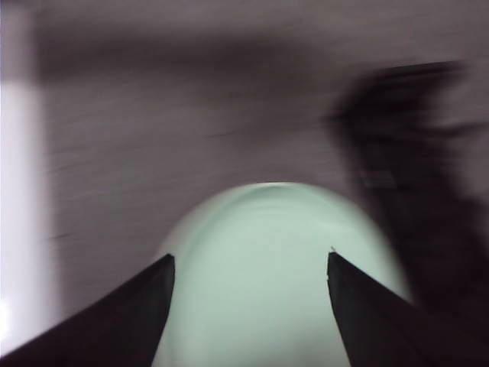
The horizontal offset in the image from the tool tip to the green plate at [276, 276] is 2.1 centimeters to the right.
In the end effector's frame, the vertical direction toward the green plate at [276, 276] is down.
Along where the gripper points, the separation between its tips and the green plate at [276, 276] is 13.6 centimeters.
